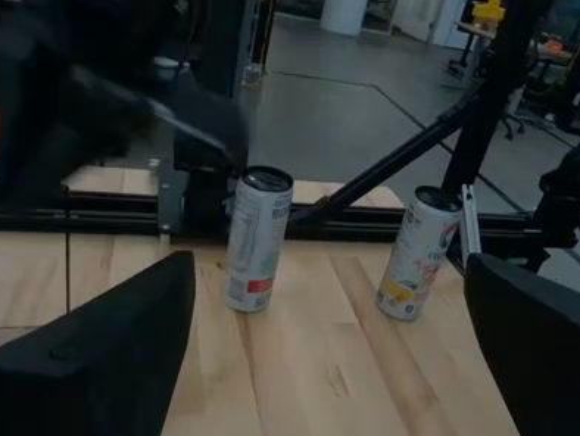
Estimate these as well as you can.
- What would the can near (264, 184) measure tip to tip? Tell me briefly.
- I'd put the can near (264, 184) at 165 millimetres.
- How wide do my fingers need to spread to hold the can near (264, 184)? Tell me briefly.
- The can near (264, 184): about 53 millimetres.
- What distance is the can near (264, 184) from the camera at? Tell me briefly.
- Looks like 468 millimetres.
